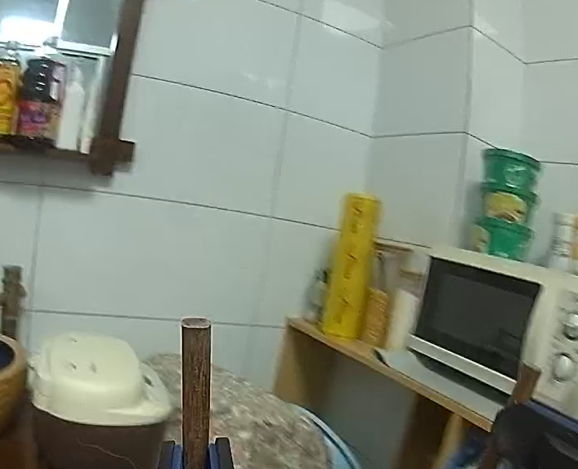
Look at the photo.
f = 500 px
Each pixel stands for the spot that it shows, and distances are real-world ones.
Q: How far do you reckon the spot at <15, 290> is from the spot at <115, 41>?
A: Approximately 618 mm.
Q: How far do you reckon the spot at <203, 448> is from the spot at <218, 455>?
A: Approximately 5 mm.
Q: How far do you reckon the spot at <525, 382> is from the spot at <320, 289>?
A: Approximately 1233 mm.
